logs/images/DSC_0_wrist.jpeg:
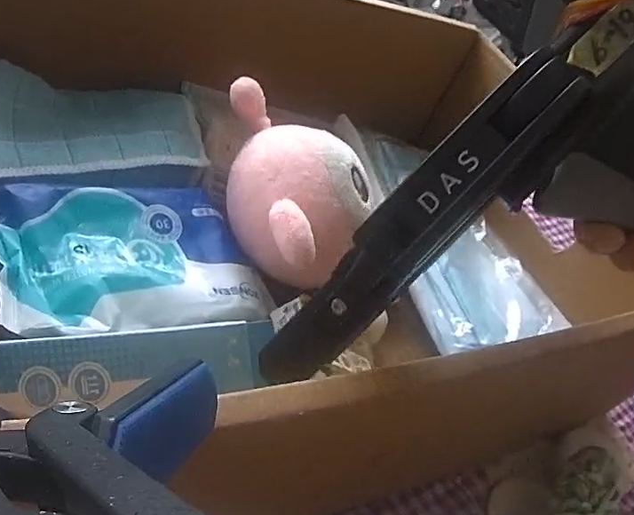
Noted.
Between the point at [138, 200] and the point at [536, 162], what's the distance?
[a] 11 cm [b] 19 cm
[b]
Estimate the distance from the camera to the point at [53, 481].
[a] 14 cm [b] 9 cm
[b]
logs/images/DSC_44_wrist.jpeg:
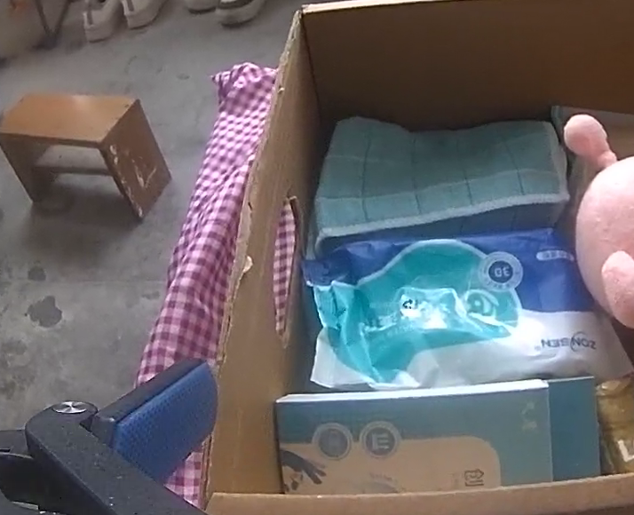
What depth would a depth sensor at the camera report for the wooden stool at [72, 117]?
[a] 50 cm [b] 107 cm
[b]
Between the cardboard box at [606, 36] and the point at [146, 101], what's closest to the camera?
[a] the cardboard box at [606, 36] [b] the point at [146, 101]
[a]
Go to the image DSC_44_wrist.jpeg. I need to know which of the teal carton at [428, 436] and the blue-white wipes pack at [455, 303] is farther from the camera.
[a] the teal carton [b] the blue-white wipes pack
[b]
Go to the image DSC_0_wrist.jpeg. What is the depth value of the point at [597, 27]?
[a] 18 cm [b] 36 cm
[a]
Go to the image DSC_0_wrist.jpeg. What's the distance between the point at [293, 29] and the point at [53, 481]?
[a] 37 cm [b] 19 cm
[a]
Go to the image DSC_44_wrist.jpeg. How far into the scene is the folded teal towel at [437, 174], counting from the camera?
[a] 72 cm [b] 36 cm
[b]
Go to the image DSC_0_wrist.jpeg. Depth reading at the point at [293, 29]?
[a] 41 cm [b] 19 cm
[a]
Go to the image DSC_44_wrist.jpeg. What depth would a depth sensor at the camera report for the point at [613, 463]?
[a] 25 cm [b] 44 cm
[a]
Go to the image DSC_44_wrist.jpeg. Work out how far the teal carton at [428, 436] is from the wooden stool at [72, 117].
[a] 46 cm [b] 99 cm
[b]
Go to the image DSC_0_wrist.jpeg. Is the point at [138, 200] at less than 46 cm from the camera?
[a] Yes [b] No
[a]
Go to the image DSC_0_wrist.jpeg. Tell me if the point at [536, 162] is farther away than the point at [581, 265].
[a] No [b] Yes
[a]
